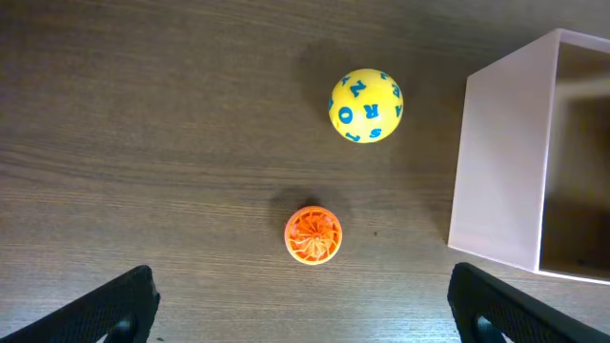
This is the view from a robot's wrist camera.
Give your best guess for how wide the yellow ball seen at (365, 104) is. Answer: 62 mm
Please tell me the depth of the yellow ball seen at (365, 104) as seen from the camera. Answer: 252 mm
